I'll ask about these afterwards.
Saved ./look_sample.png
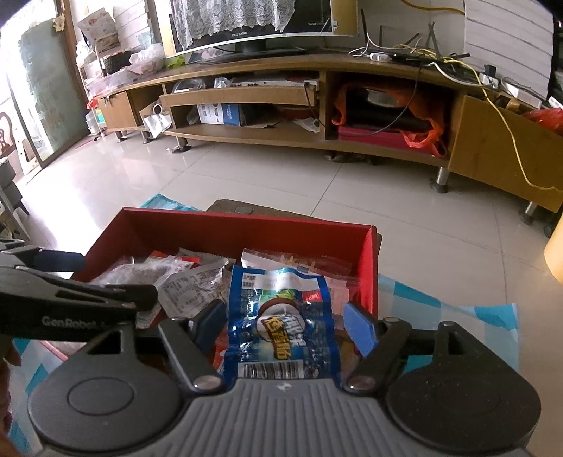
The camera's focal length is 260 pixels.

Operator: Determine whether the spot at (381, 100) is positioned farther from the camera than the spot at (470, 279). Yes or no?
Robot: yes
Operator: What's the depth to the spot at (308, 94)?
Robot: Looks like 0.652m.
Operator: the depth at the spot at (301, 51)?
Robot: It's 0.778m away.
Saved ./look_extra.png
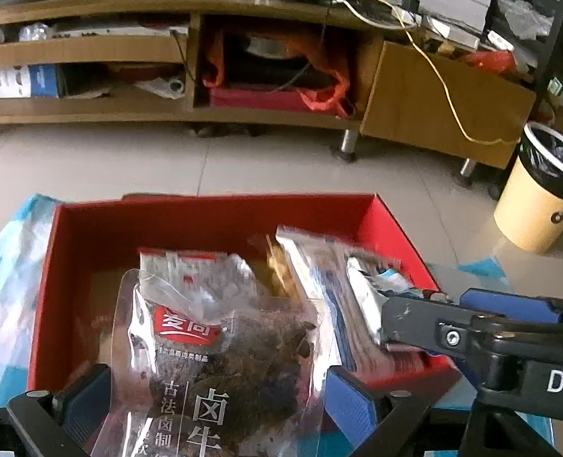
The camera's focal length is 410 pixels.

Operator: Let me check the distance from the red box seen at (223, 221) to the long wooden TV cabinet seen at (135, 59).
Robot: approx 0.618m
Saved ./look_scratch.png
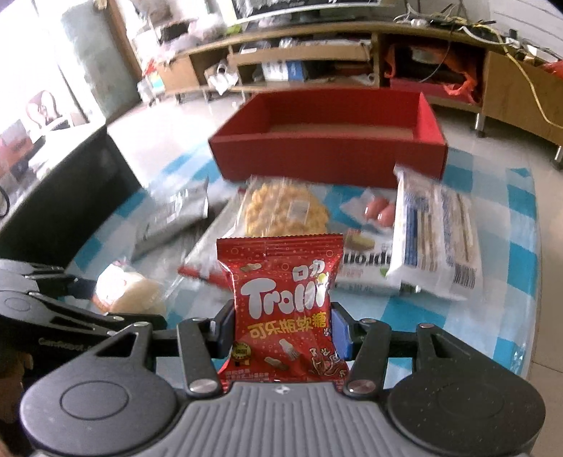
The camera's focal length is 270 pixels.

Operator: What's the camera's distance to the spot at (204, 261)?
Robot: Looks like 0.237m.
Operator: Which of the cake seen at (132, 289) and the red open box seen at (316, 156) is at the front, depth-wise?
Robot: The nearer one is the cake.
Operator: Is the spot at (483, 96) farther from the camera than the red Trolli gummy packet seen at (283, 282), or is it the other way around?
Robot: Looks like the spot at (483, 96).
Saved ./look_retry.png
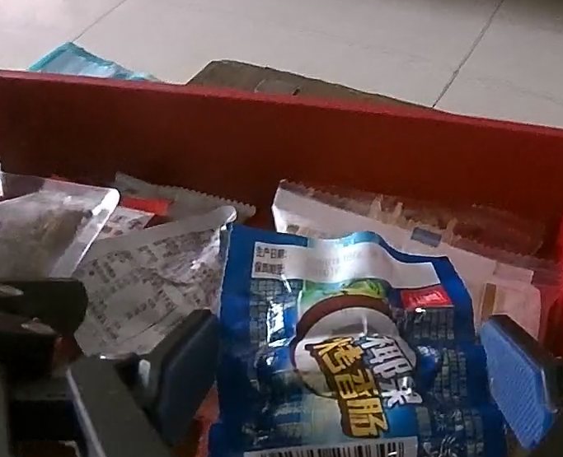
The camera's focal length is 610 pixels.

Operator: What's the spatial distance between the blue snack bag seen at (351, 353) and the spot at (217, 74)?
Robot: 0.312m or so.
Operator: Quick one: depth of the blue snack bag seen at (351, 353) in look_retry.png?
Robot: It's roughly 0.134m from the lens.
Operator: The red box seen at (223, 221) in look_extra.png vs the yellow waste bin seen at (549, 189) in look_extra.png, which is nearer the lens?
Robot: Going with the red box.
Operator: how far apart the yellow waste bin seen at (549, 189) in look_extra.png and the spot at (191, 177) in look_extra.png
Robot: 0.868m
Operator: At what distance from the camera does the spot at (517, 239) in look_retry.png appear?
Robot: Around 0.219m.
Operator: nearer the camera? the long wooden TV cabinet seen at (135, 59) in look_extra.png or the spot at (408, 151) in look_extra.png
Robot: It looks like the long wooden TV cabinet seen at (135, 59) in look_extra.png is nearer.
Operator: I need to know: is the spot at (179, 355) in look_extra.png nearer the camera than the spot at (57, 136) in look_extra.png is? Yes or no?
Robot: yes
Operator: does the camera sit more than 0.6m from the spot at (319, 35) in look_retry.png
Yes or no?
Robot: yes
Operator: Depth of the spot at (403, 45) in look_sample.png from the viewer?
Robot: Depth: 0.637m.
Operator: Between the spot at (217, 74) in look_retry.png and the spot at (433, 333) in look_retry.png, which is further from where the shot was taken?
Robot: I think the spot at (217, 74) in look_retry.png.
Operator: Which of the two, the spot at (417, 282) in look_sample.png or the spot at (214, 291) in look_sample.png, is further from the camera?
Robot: The spot at (417, 282) in look_sample.png is more distant.
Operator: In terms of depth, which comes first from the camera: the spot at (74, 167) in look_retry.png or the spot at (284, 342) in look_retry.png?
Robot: The spot at (284, 342) in look_retry.png is closest.
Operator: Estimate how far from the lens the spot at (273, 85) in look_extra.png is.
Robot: Somewhere near 0.926m.
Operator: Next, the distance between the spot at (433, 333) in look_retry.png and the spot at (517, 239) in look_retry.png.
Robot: My estimate is 0.100m.
